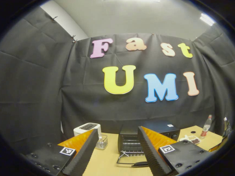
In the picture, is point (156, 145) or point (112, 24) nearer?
point (156, 145)

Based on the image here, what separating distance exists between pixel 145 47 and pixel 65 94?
1.204m

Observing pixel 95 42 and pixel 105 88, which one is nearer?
pixel 105 88

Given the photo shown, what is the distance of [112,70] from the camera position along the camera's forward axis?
3.047ft

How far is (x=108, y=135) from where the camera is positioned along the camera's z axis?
2.408 feet

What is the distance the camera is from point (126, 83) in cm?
87.0

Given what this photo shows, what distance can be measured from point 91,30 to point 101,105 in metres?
2.807

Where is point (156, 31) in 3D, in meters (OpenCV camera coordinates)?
(1.171, -1.914, 1.849)

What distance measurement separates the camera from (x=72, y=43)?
1.141 meters

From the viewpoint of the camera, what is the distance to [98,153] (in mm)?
416

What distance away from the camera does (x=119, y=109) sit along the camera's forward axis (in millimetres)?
822

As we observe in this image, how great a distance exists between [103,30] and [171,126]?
306.6cm

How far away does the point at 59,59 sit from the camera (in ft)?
2.875

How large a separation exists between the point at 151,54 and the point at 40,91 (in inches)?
51.33

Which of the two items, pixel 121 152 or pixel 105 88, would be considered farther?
pixel 105 88

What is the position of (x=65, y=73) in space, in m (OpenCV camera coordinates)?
(-0.660, -0.204, 0.945)

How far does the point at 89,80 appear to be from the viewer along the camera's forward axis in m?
0.929
